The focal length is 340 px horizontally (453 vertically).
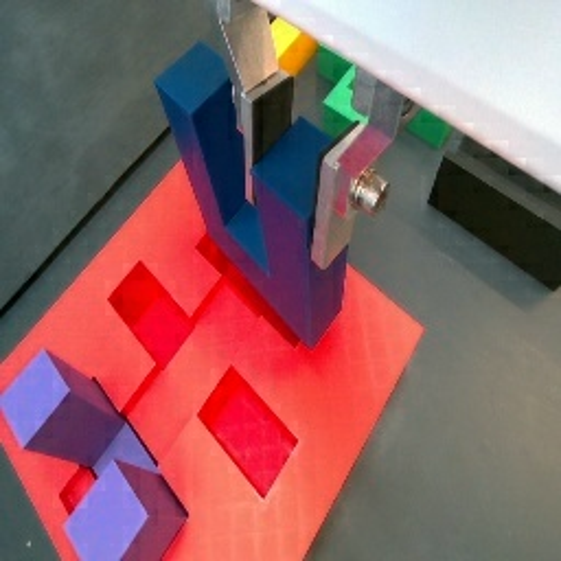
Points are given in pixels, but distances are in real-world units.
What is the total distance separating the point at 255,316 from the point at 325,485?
0.330 ft

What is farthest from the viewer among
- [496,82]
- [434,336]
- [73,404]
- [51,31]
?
[51,31]

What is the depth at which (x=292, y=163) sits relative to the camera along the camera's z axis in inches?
5.71

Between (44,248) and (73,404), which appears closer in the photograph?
(73,404)

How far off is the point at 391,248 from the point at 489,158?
0.12m

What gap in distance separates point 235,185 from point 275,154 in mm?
70

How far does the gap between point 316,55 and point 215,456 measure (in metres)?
0.38

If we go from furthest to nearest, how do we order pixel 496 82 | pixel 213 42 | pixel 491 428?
pixel 213 42 → pixel 491 428 → pixel 496 82

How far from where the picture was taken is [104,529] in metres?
0.16

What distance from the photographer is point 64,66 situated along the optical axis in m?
0.34

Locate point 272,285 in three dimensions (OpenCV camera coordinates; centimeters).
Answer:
(-0.1, 0.1, 21.0)

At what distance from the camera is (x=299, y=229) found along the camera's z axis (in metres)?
0.14

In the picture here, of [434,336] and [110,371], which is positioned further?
[434,336]

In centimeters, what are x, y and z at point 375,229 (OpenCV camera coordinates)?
(9.8, -3.9, 32.9)

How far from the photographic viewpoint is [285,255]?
0.545 feet

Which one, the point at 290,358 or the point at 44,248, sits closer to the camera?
the point at 290,358

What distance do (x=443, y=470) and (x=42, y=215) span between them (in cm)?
40.0

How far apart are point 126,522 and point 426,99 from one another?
174mm

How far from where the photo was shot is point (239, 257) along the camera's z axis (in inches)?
9.12

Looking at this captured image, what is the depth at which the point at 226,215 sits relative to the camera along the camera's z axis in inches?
8.68

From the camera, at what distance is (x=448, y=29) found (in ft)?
0.21

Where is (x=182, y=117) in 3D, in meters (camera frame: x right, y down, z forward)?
(-0.046, -0.063, 0.174)

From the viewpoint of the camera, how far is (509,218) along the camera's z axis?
0.916 ft
